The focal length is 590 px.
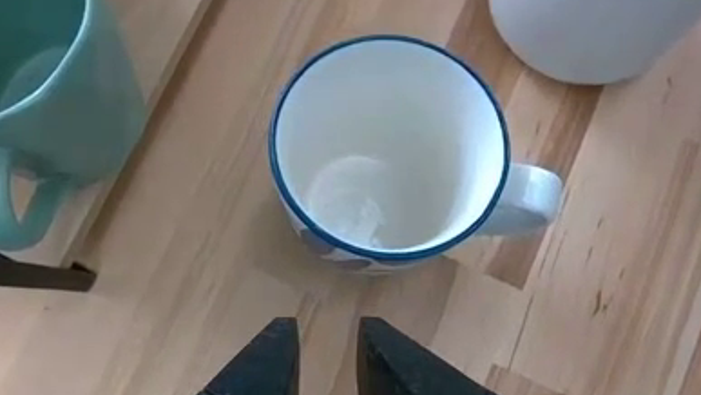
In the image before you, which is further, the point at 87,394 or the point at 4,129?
the point at 87,394

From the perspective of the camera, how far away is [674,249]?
322 mm

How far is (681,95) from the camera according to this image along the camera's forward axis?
345 millimetres

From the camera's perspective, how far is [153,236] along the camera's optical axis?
0.30 meters

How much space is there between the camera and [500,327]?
0.30 m

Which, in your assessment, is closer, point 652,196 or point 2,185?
point 2,185

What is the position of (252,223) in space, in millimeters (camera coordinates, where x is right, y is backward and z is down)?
(-52, -308, 14)

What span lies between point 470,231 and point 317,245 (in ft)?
0.18

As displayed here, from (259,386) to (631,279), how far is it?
0.29m

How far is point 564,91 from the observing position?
13.40 inches

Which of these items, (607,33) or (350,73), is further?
(607,33)

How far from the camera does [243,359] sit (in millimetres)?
81

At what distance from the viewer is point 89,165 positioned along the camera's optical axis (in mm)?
239

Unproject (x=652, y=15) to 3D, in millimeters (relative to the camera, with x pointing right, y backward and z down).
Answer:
(125, -269, -76)

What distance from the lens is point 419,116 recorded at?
25.8 cm

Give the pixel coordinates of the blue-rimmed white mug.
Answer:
[390,144]

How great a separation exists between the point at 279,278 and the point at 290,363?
223mm

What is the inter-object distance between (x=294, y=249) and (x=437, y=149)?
93mm
